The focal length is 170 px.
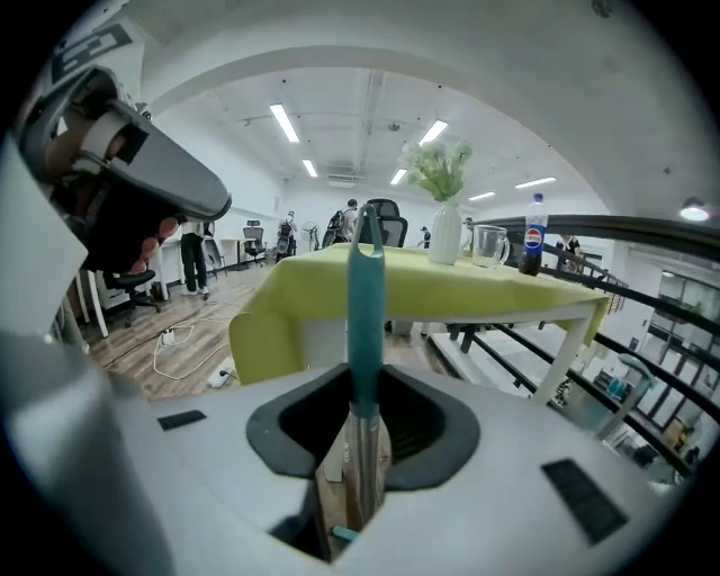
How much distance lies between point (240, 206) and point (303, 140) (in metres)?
2.38

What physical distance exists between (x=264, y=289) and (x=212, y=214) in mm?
96

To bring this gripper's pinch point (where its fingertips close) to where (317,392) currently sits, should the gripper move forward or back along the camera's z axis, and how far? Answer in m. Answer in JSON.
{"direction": "back", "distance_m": 0.034}

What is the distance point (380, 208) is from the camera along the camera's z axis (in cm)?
137.4

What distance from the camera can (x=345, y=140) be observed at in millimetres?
3584

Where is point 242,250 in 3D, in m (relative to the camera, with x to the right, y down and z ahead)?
(-3.214, -0.857, 3.860)

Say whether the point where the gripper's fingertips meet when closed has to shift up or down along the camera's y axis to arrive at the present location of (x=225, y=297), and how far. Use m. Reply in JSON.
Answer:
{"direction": "down", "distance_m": 0.152}

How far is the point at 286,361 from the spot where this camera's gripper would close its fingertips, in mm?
118

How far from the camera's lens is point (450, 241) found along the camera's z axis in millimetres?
311

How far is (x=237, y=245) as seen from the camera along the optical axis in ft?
11.71

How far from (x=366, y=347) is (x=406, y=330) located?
1.52 metres

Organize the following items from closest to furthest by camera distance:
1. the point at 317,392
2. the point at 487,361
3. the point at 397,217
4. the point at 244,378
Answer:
the point at 317,392, the point at 244,378, the point at 487,361, the point at 397,217

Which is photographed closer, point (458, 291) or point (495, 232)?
point (458, 291)

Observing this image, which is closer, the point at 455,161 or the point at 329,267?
the point at 329,267

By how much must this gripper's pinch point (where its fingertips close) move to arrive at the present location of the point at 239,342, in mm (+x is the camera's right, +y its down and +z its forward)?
(-117, 6, 34)

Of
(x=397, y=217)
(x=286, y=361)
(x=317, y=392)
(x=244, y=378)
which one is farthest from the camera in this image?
(x=397, y=217)

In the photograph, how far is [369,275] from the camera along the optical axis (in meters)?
0.10

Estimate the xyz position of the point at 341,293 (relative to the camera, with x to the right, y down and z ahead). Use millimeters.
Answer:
(-25, 11, 183)

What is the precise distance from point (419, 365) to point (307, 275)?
46.65 inches

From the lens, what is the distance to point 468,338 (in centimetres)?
104.9

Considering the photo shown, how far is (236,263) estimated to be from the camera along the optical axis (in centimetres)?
371.6

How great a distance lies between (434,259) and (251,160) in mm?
5556

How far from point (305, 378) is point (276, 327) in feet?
0.36

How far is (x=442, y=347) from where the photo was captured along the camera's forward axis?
1159 mm

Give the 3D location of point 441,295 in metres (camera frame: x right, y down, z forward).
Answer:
(0.090, 0.015, 0.187)

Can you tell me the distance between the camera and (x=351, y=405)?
0.10 meters

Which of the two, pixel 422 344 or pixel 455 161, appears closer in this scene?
pixel 455 161
